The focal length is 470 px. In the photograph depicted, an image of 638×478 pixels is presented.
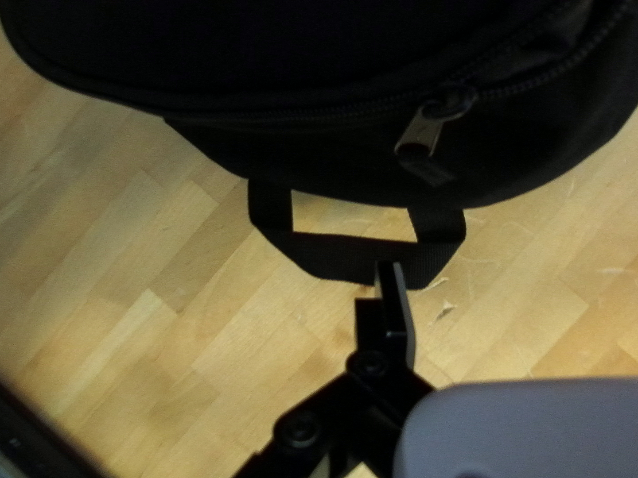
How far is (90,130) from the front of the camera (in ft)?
1.04

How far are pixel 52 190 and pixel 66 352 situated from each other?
10.9 centimetres

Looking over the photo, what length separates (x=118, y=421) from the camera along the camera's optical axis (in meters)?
0.32

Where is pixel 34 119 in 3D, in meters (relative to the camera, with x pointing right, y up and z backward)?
(-0.188, 0.079, -0.319)

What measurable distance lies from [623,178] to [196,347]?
294 mm

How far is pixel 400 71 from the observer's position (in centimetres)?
13.1

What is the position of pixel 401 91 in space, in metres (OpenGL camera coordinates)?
(0.024, 0.042, -0.134)

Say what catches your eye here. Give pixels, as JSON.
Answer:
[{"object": "curved zipper", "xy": [321, 116]}]

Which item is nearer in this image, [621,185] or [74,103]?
[621,185]

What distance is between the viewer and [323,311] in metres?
0.30

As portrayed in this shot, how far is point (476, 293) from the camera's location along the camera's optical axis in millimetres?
297

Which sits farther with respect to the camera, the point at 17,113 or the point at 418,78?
the point at 17,113

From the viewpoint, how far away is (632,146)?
0.29m

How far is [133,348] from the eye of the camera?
1.037 feet

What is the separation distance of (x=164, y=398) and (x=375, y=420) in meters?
0.25

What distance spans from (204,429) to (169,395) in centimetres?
3.3

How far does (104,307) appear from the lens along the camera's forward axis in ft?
1.04
